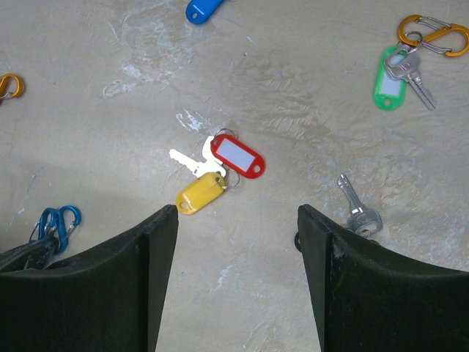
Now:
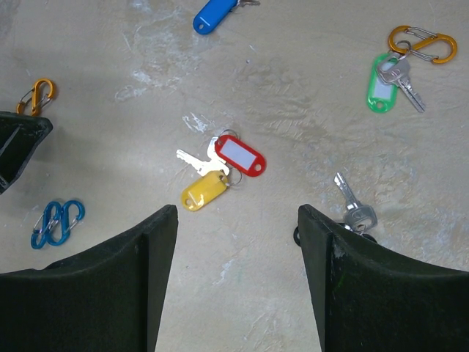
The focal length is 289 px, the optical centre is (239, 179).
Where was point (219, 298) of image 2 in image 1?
[217, 306]
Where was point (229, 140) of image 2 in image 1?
[225, 139]
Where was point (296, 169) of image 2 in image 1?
[297, 170]
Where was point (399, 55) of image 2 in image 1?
[409, 47]
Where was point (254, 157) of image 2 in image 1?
[253, 157]
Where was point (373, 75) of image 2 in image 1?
[380, 69]
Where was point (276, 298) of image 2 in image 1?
[276, 306]
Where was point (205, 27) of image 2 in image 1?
[199, 16]
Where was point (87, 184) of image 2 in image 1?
[75, 186]
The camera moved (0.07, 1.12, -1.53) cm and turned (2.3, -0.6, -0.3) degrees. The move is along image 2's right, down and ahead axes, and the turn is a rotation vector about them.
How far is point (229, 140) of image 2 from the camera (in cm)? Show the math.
Same point in image 1: (225, 139)
Lens distortion: small
Without the rotation = (225, 139) rotated by (-2.3, 0.6, 0.3) degrees = (228, 151)
Shift in y = 151 - 140 = 11 px
Pixels from centre = 151 - 179 = -28 px
Depth = (focal length * move down - pixels from centre * move ahead) / shift = (289 * 1.12 - (-28) * (-1.53)) / 11 = (323.68 - 42.84) / 11 = 280.84 / 11 = 25.5 cm
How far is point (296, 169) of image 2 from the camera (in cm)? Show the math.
Same point in image 1: (297, 170)
Lens distortion: small
Without the rotation = (297, 170) rotated by (-2.3, 0.6, 0.3) degrees = (300, 182)
Shift in y = 182 - 169 = 13 px
Pixels from centre = 182 - 179 = 3 px
Depth = (focal length * move down - pixels from centre * move ahead) / shift = (289 * 1.12 - 3 * (-1.53)) / 13 = (323.68 - (-4.59)) / 13 = 328.27 / 13 = 25.3 cm
